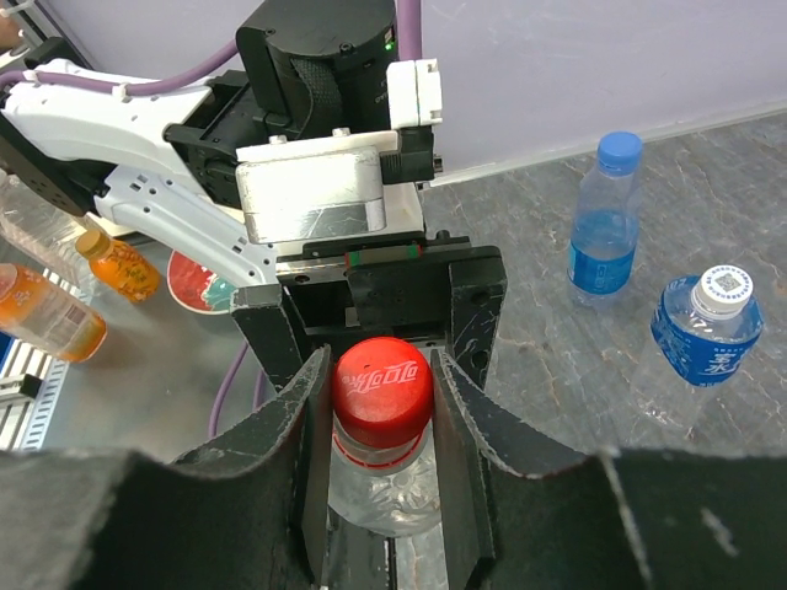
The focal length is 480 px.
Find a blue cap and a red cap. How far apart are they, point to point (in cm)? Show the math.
Blue cap: pixel (620, 153), depth: about 37.4 cm
Red cap: pixel (383, 384), depth: about 13.0 cm
Offset in the image plane: about 22.7 cm
Depth offset = 37.4 - 13.0 = 24.4 cm
Straight-line distance = sqrt(offset in the image plane^2 + depth offset^2) = sqrt(22.7^2 + 24.4^2) = 33.3 cm
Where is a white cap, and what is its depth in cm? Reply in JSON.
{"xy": [724, 288], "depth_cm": 31.1}
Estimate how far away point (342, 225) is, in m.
0.140
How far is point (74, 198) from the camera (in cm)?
41.6
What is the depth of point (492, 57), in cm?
62.4
